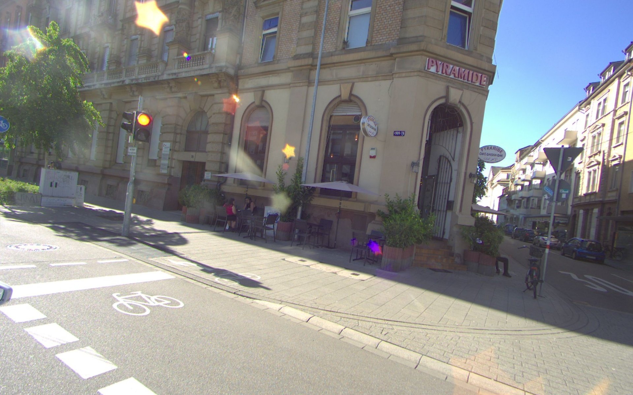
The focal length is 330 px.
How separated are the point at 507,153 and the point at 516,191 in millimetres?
63291

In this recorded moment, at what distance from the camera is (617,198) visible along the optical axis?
84.4ft

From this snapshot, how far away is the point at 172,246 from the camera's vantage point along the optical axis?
821 centimetres

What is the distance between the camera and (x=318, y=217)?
456 inches

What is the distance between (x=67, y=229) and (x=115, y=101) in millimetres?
12700

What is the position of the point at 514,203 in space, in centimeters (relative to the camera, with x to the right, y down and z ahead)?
(4268, -56, 7063)

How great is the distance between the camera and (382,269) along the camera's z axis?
331 inches

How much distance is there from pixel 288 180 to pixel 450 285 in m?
6.75

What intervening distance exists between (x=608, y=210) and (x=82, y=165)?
40.0m

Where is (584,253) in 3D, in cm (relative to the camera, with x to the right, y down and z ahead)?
(1740, 296, 2124)

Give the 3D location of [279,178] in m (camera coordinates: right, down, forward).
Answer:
(-1.49, -1.05, 12.59)

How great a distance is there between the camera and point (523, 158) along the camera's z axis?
65.3 m

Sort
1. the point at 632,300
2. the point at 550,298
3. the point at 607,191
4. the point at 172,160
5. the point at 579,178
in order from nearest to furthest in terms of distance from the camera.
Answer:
the point at 550,298 < the point at 632,300 < the point at 172,160 < the point at 607,191 < the point at 579,178

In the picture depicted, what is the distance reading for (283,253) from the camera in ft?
29.2

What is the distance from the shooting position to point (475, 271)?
10056 millimetres

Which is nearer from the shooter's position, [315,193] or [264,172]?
[315,193]

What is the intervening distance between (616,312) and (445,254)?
417 centimetres

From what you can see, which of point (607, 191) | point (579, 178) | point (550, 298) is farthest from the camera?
point (579, 178)

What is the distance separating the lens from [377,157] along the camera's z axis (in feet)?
34.5

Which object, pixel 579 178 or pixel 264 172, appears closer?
pixel 264 172

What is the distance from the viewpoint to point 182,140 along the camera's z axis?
1605cm

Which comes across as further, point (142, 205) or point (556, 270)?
point (142, 205)

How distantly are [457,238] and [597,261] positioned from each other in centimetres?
1791
